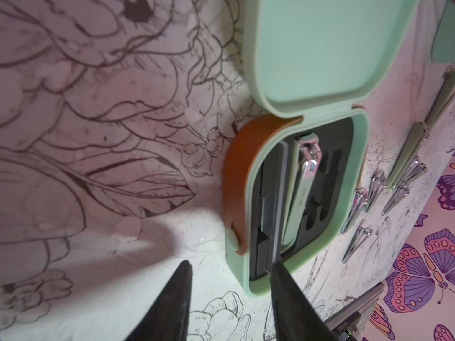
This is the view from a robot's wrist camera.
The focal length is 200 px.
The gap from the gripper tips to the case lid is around 4.1 in.
